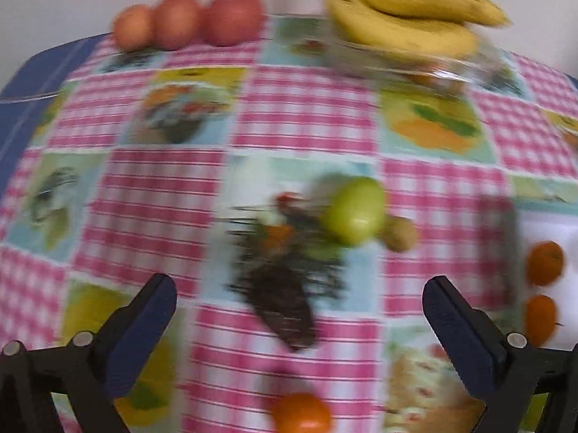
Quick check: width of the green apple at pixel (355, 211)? 4.4 cm.
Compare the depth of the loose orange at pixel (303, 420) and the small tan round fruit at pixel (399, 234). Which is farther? The small tan round fruit.
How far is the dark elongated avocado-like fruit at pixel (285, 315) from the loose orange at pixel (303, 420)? 6.1 cm.
